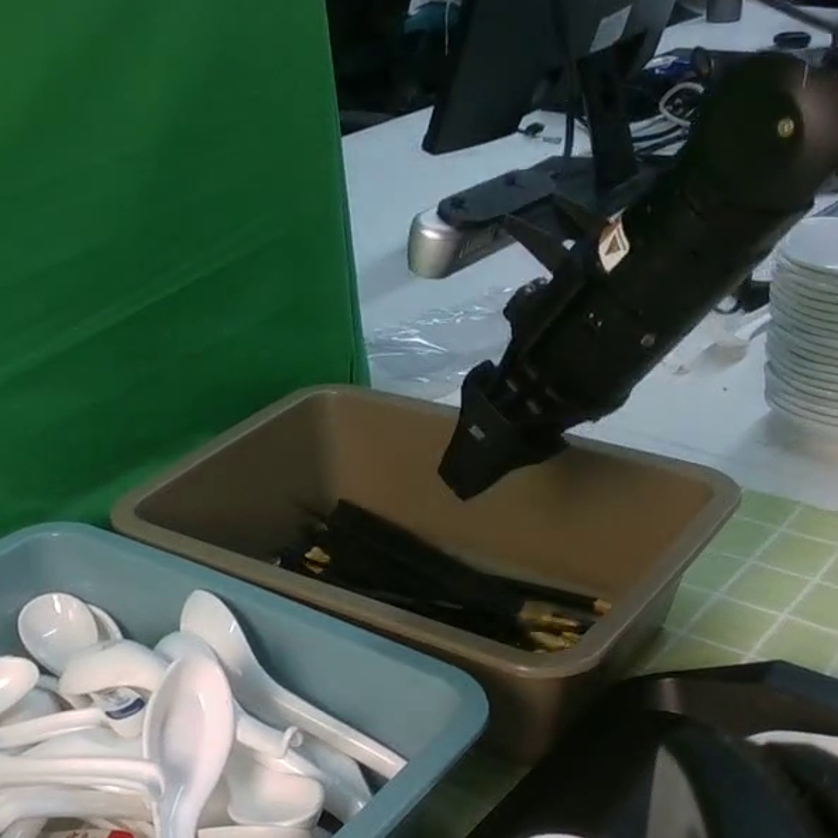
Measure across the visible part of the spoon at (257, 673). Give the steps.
Actual span ≈ 11.9 cm
Edge pixels: (182, 608), (359, 762)
Span in the image = sqrt((359 - 182)^2 + (762 - 608)^2) = 235 px
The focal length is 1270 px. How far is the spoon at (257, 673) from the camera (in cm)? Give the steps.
Depth = focal length * actual span / span in the image = 1270 * 11.9 / 235 = 64.3 cm
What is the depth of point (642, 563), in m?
0.769
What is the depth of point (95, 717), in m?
0.597
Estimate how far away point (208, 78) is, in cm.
76.7
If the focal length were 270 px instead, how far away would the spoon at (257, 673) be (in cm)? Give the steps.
Depth = focal length * actual span / span in the image = 270 * 11.9 / 235 = 13.7 cm
